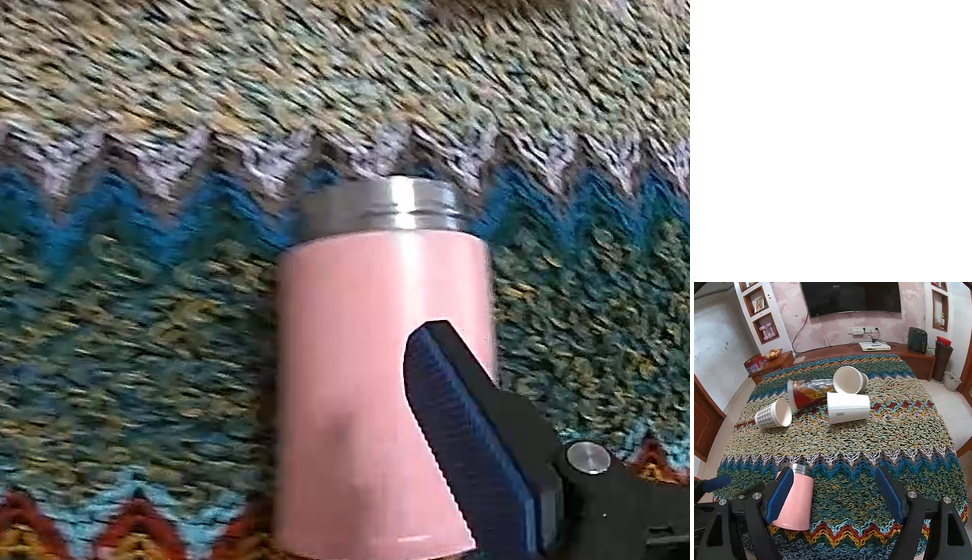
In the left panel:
The surface at x=32, y=157 has a depth from the camera of 8.2 inches.
The surface at x=68, y=40 sits 8.6 inches from the camera.
distance from the surface at x=106, y=80 to the knitted zigzag cloth @ x=83, y=93 is roughly 0.4 inches
